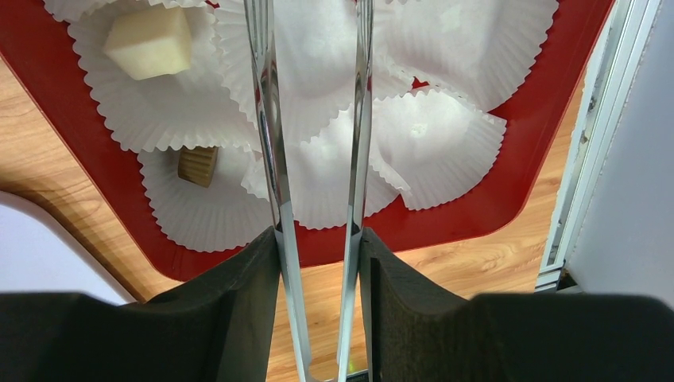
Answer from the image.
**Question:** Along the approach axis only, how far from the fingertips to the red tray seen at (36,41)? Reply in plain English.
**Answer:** For the fingertips to be even with the red tray seen at (36,41), the arm must advance 0.020 m.

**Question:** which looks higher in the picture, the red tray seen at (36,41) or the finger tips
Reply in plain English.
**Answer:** In the picture, the red tray seen at (36,41) appears higher than the finger tips.

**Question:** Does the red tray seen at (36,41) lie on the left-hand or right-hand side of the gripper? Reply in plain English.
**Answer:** In this image, the red tray seen at (36,41) sits on the gripper's left.

